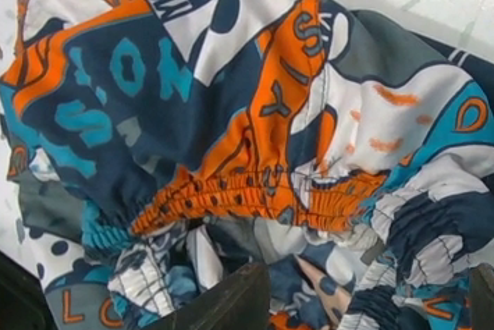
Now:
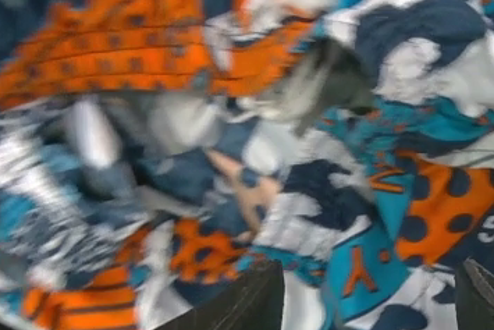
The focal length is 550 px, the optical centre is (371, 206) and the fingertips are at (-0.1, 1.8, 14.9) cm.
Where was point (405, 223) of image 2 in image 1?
out of view
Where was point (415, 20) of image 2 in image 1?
[443, 216]
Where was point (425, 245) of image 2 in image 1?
out of view
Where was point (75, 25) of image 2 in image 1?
[194, 178]
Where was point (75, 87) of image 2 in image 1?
[196, 214]
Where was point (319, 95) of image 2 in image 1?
[381, 238]
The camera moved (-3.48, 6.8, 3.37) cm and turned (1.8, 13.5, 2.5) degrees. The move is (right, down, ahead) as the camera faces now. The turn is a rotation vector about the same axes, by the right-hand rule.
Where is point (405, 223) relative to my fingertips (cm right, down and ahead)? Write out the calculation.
Match in image 1: out of view, so can't triangulate
Estimated depth: about 23.2 cm
Right of the camera = (x - centre x) * depth / focal length = (405 - 371) * 23.2 / 550 = 1.4 cm
Down from the camera = (y - centre y) * depth / focal length = (223 - 206) * 23.2 / 550 = 0.7 cm
From the fingertips = (right, down, depth) - fingertips = (1.4, 0.7, 23.2) - (-0.1, 1.8, 14.9) = (1.5, -1.1, 8.3) cm
Would closing now pinch that exact spot? no
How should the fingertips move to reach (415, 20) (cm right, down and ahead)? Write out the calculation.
Match in image 1: (443, 216)
Lens distortion: small
Without the rotation = (443, 216) rotated by (-1.8, -13.5, -2.5) degrees = (314, 233)
Parallax in y = 233 - 20 = 213 px
Pixels from centre = 233 - 206 = 27 px
Depth = (focal length * move down - pixels from centre * move ahead) / parallax = (550 * 6.8 - 27 * 3.37) / 213 = (3740 - 90.99) / 213 = 3649.01 / 213 = 17.1 cm
Right of the camera = (x - centre x) * depth / focal length = (415 - 371) * 17.1 / 550 = 1.4 cm
Down from the camera = (y - centre y) * depth / focal length = (20 - 206) * 17.1 / 550 = -5.8 cm
From the fingertips = (right, down, depth) - fingertips = (1.4, -5.8, 17.1) - (-0.1, 1.8, 14.9) = (1.5, -7.6, 2.2) cm
Would closing now pinch that exact spot? no
